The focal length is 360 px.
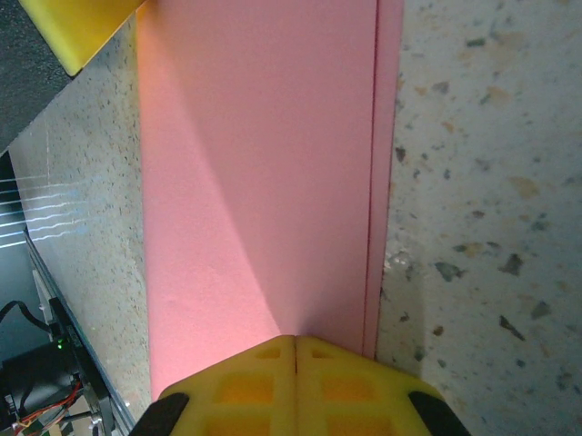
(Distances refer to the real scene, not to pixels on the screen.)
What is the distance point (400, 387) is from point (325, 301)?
0.025 meters

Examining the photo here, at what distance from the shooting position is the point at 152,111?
0.411 ft

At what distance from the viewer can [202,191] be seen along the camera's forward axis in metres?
0.112

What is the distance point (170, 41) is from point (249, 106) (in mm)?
42

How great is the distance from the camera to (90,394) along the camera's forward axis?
36.1 centimetres

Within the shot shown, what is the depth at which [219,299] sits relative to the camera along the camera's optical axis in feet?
0.392

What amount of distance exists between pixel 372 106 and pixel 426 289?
34 mm

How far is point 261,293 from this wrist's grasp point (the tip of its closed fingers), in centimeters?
1.9

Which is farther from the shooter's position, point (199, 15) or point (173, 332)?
point (173, 332)

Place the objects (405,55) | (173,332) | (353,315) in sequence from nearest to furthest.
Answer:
(405,55) → (353,315) → (173,332)

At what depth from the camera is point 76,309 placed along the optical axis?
0.367 meters

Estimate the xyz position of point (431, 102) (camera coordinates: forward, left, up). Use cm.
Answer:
(5.5, -2.1, 1.8)

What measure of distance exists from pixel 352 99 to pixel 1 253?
72.1cm

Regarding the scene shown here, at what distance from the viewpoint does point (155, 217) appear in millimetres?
144

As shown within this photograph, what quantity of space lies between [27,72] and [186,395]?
0.087 meters

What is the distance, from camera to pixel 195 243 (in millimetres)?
124

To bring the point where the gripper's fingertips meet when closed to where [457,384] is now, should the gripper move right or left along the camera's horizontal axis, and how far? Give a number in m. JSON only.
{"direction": "right", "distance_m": 0.028}

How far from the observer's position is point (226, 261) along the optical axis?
110 mm

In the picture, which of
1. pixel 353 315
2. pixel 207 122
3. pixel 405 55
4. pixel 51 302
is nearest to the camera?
pixel 405 55

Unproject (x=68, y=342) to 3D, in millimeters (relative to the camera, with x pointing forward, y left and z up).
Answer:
(393, 250, -136)

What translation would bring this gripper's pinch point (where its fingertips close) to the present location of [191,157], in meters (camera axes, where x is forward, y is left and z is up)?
(0.019, 0.033, 0.055)

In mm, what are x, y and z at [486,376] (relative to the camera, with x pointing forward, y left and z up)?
(58, -32, -26)

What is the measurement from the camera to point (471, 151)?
0.052m

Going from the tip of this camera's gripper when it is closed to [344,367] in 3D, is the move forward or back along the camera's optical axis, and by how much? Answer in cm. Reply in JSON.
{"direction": "back", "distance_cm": 2.1}

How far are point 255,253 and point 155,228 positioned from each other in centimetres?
6.7

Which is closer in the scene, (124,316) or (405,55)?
(405,55)

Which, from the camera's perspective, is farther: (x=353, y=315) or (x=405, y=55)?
(x=353, y=315)
